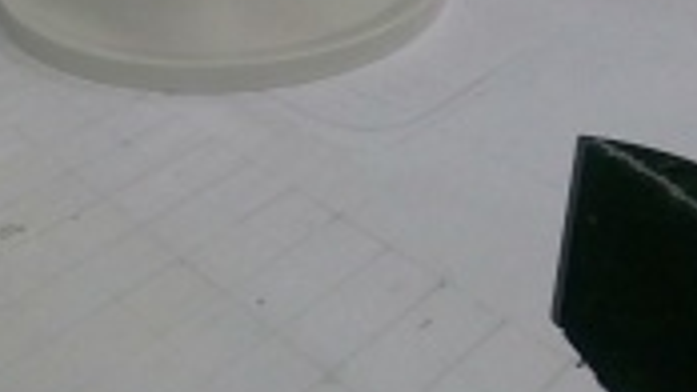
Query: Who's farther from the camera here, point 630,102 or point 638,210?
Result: point 630,102
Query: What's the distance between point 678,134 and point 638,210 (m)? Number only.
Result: 0.232
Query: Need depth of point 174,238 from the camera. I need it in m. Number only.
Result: 0.262
